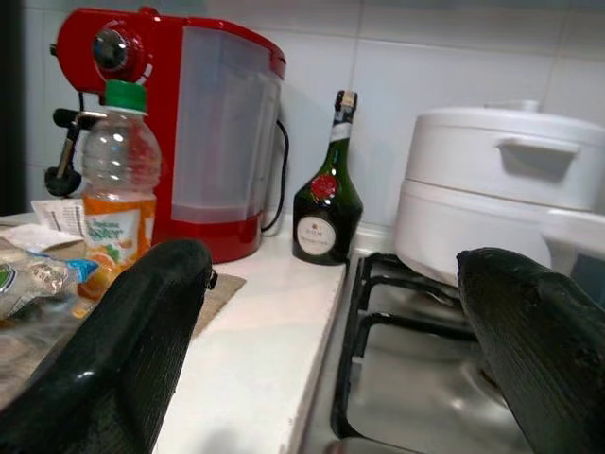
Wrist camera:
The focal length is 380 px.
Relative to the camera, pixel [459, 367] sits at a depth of 28 centimeters.
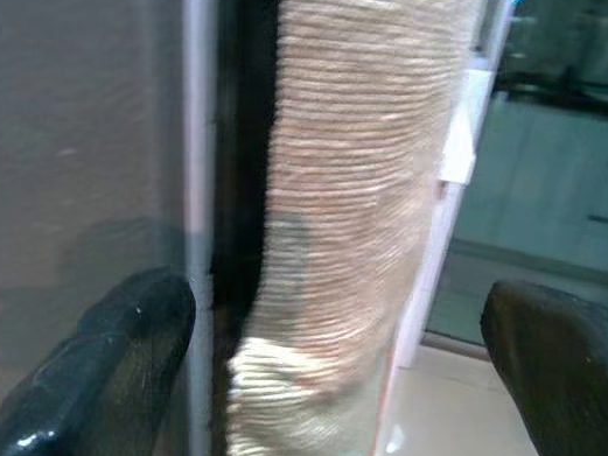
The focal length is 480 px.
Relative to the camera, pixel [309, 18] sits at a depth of 7 centimeters.
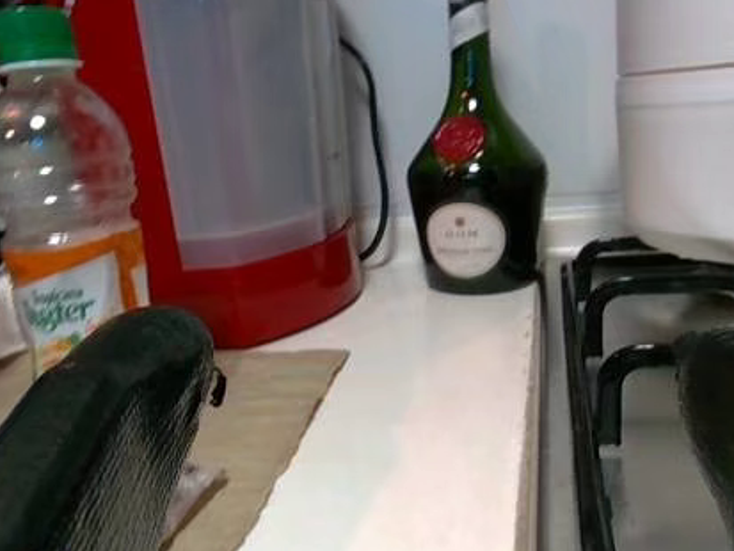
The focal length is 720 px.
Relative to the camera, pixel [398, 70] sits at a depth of 57 centimeters.
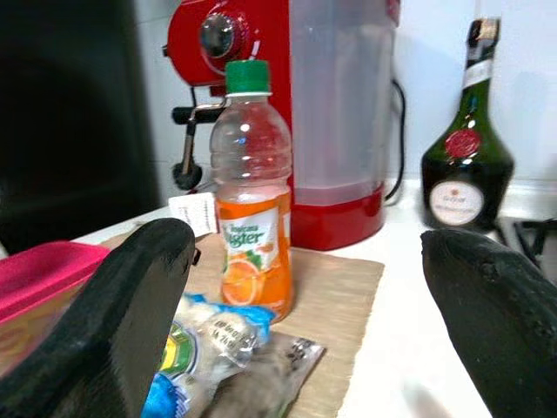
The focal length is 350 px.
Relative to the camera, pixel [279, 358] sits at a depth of 19 centimeters.
